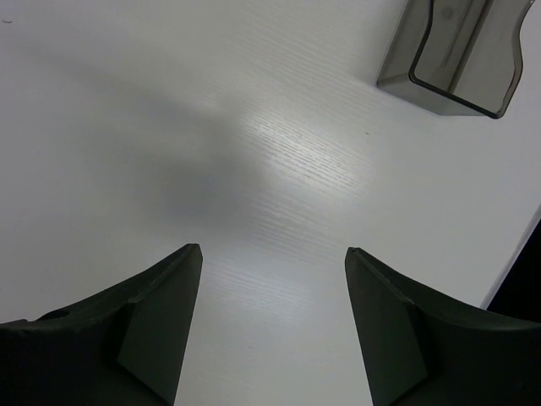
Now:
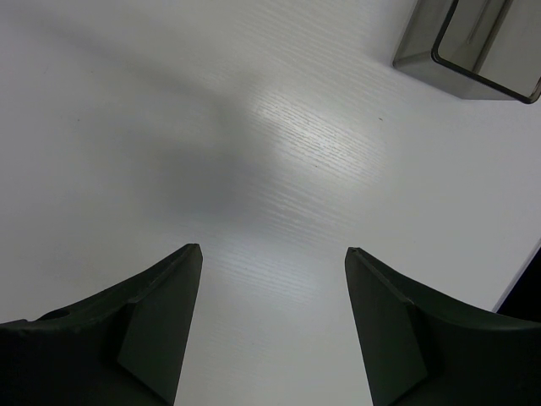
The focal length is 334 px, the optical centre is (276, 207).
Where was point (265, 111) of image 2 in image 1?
[261, 126]
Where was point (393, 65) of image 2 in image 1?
[377, 85]
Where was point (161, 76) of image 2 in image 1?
[166, 94]
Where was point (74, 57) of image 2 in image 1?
[87, 76]
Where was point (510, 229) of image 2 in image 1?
[489, 235]
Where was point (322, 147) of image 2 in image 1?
[314, 159]
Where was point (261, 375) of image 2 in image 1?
[257, 379]
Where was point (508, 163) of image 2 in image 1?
[484, 174]
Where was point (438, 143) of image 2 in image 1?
[420, 155]
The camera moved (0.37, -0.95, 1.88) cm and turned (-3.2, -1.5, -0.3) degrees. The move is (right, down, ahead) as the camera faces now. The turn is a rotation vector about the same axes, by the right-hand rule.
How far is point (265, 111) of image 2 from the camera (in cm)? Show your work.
In image 1: (261, 126)
Lens distortion: small
Corrected for the turn = (261, 126) rotated by (3.2, 1.5, 0.3) degrees = (270, 106)
Parallax in x = 270 - 265 = 5 px, too small to triangulate
Depth ~ 25.4 cm
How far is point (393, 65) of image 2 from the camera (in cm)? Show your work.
In image 1: (377, 85)
Lens distortion: small
Corrected for the turn = (377, 85) rotated by (3.2, 1.5, 0.3) degrees = (390, 63)
Parallax in x = 390 - 393 = -3 px, too small to triangulate
Depth ~ 25.5 cm
